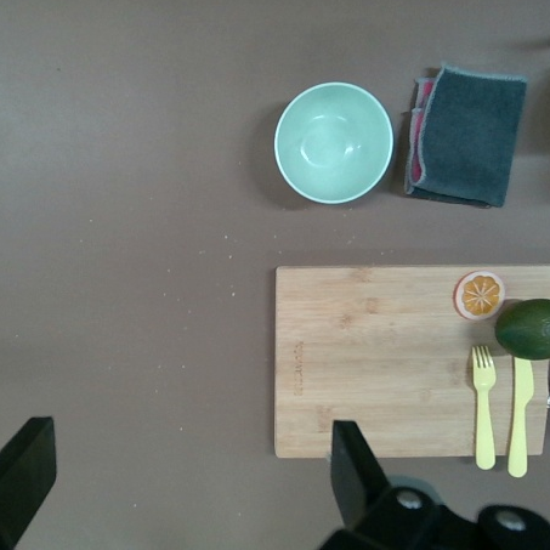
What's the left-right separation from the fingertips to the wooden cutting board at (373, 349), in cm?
right 18.4 cm

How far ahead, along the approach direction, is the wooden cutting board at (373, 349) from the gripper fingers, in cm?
roughly 37.7 cm

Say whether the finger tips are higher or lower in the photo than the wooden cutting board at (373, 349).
lower

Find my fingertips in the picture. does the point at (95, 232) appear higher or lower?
higher

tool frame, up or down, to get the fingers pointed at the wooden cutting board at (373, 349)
down

